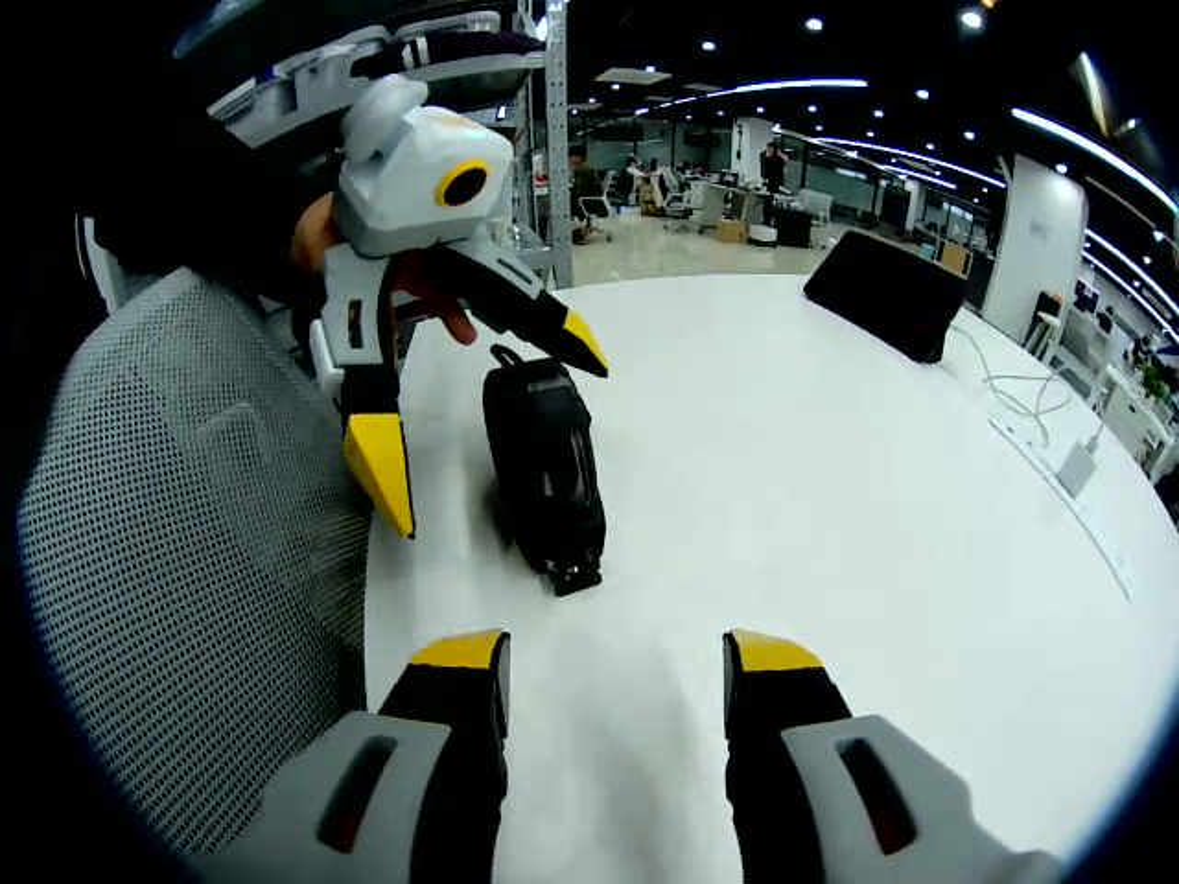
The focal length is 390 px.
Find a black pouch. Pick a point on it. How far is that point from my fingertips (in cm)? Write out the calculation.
Where the fingertips would meet: at (618, 631), depth: about 12.5 cm
Black pouch: at (544, 470), depth: about 16.7 cm
Ahead = object depth - fingertip depth = 16.7 - 12.5 = 4.2 cm
Right of the fingertips: about -3.1 cm
Down from the fingertips: about -5.4 cm
Straight-line distance = sqrt(ahead^2 + right^2 + down^2) = sqrt(4.2^2 + (-3.1)^2 + (-5.4)^2) = 7.5 cm
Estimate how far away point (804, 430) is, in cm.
27.3
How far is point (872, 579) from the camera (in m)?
0.176
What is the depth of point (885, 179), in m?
3.641
